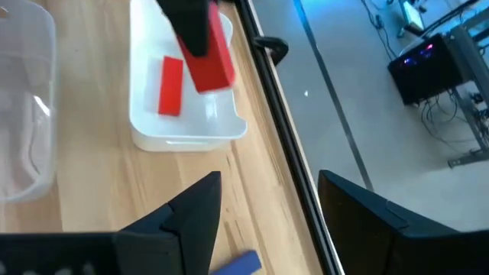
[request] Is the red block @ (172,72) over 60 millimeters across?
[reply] no
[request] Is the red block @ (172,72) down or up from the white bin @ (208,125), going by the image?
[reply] up
